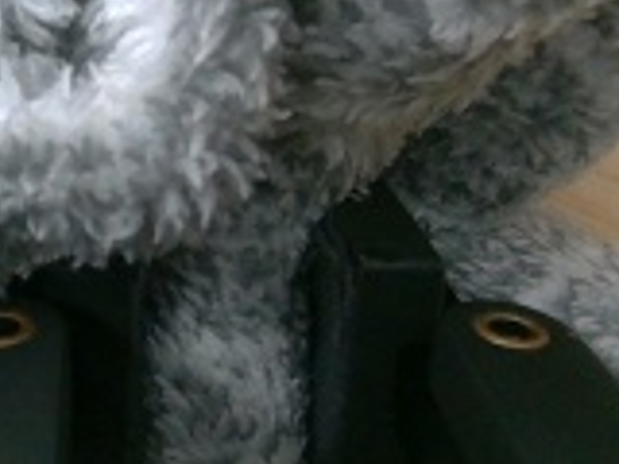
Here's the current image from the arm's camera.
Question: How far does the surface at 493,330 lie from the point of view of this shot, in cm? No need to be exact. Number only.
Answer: 8

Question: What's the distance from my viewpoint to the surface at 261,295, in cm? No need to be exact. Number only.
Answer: 8

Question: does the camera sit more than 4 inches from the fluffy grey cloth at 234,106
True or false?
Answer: false

